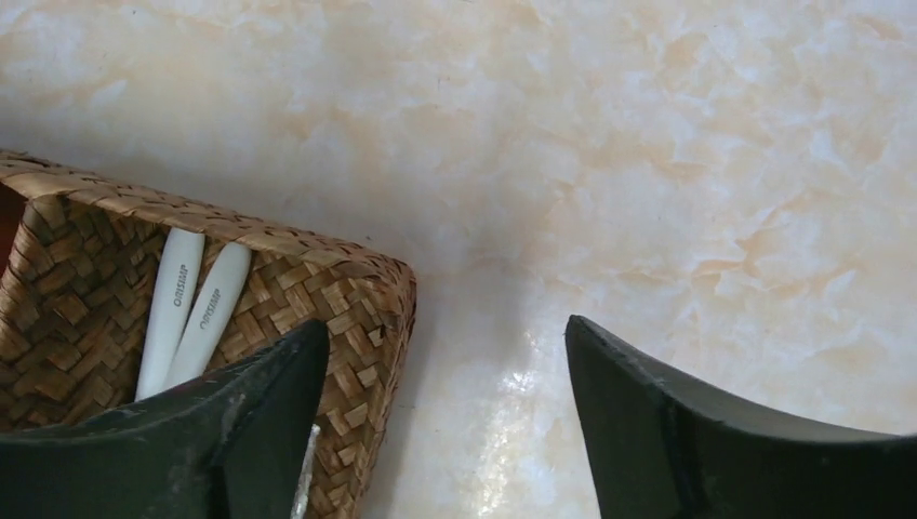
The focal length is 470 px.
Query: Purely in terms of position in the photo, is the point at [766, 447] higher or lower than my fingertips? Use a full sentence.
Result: In the photo, the point at [766, 447] appears lower than the fingertips.
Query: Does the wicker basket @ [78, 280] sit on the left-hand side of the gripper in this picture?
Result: yes
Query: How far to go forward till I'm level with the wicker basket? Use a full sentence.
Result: The axial distance from the jaws to the wicker basket is 2.2 centimeters.
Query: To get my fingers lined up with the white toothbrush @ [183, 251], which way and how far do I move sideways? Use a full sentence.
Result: Compared with the fingertips, the white toothbrush @ [183, 251] sits off to the side by 11.2 centimeters to the left.
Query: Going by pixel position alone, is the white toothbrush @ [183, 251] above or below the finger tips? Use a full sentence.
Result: In the photo, the white toothbrush @ [183, 251] is above the finger tips.
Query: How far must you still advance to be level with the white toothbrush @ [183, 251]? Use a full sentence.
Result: The forward distance from the fingertips along the gripper's pointing direction to the white toothbrush @ [183, 251] is 5.0 centimeters.
